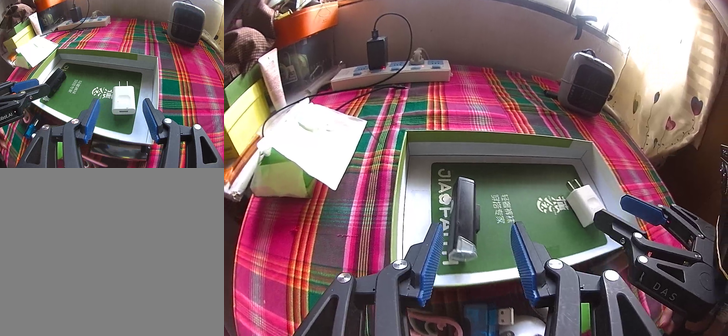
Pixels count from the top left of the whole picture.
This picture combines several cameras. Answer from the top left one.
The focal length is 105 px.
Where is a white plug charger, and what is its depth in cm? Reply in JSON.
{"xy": [123, 101], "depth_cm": 14.3}
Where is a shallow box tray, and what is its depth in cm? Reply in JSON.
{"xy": [103, 55], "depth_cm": 21.1}
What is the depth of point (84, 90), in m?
0.18
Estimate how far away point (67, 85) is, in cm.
19.1
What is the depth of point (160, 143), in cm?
6.2
